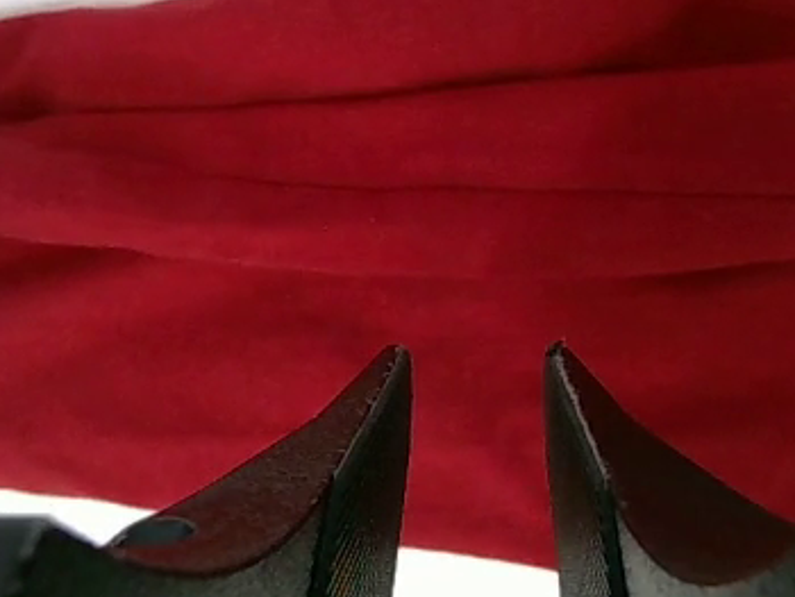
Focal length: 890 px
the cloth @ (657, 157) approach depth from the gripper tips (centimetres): 4.7
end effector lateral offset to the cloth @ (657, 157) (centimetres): right: 3.8
